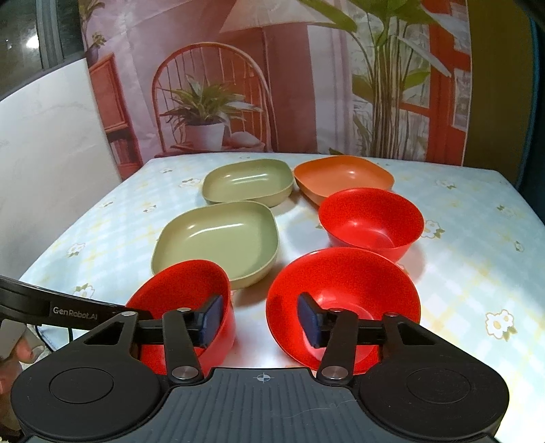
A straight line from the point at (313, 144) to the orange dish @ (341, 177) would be 0.246 metres long.
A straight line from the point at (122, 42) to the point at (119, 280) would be 0.800 metres long.
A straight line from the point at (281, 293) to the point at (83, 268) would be 0.323 metres long.
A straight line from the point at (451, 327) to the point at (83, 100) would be 1.317 metres long.
